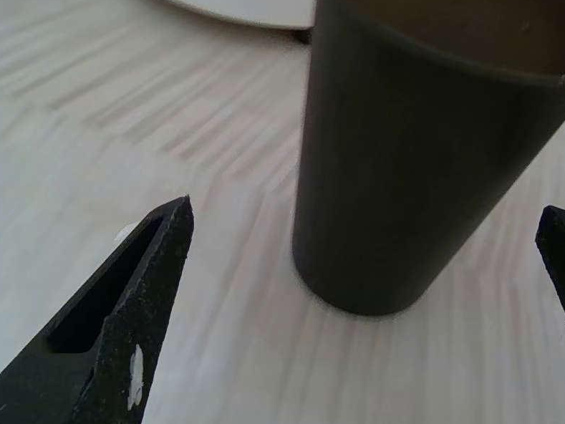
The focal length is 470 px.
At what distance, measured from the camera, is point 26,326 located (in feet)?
0.575

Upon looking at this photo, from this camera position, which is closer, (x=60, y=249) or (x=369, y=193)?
(x=369, y=193)

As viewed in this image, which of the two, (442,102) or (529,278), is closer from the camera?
(442,102)

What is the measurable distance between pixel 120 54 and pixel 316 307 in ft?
0.711

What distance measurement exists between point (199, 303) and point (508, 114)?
13.4 cm

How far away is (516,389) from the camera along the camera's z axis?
0.173m

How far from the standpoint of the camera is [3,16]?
326 millimetres

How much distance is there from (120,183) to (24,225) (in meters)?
0.044

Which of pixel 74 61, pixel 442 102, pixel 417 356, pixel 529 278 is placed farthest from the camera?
pixel 74 61

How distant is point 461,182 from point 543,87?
3.3 cm

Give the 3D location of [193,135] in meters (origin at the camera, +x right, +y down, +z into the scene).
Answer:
(-0.047, -0.042, 0.259)

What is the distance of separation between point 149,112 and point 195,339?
0.481 ft

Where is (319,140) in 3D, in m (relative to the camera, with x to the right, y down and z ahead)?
(0.011, -0.021, 0.139)

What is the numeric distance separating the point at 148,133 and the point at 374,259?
0.514ft

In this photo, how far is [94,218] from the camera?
0.214 meters

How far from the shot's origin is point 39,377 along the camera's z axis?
76mm

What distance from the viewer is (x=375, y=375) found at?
17.3cm

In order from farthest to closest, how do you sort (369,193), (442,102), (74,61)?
1. (74,61)
2. (369,193)
3. (442,102)

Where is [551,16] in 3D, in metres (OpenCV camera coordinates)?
(0.081, -0.059, 0.134)

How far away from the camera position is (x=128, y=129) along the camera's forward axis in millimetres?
258

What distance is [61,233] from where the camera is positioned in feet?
0.677

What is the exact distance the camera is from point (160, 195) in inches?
8.91

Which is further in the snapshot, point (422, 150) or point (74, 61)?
point (74, 61)
